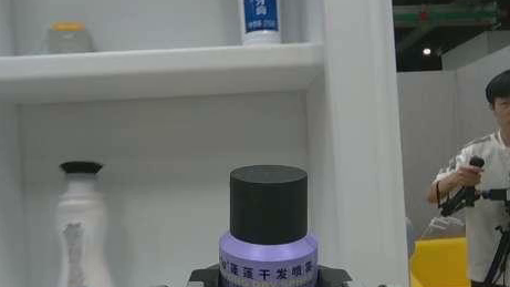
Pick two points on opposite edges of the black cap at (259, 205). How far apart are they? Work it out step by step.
True size ≈ 3.2 cm
Edges: (230, 205), (306, 205)
Size in pixels = 306 - 230 = 76 px
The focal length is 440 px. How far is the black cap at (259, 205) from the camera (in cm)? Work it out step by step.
Distance from the camera = focal length × true size / size in pixels = 440 × 3.2 / 76 = 18.5 cm
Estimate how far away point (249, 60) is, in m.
0.315
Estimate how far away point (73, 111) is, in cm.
40.1
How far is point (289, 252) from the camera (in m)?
0.178
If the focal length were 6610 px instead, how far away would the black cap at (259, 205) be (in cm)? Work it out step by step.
Distance from the camera = focal length × true size / size in pixels = 6610 × 3.2 / 76 = 278.3 cm
